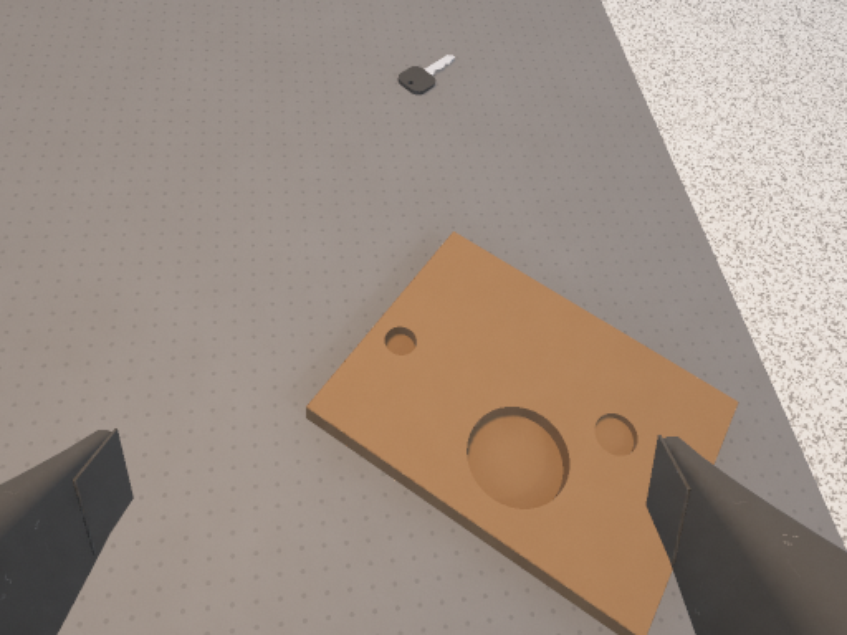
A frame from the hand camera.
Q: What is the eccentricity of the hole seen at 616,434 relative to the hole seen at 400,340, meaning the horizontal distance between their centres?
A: roughly 118 mm
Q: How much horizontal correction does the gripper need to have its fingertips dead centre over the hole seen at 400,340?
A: roughly 122 mm
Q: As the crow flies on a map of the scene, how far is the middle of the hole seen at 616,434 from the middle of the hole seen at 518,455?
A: roughly 53 mm
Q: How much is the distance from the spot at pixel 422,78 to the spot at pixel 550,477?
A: roughly 293 mm
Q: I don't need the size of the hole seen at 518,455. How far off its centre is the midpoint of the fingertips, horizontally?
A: roughly 99 mm
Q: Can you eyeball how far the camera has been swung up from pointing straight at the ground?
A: roughly 32 degrees
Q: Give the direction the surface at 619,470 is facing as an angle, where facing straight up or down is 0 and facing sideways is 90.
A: roughly 0 degrees
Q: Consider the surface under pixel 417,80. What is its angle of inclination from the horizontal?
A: roughly 1 degree
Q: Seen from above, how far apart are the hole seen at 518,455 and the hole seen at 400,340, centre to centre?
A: roughly 83 mm
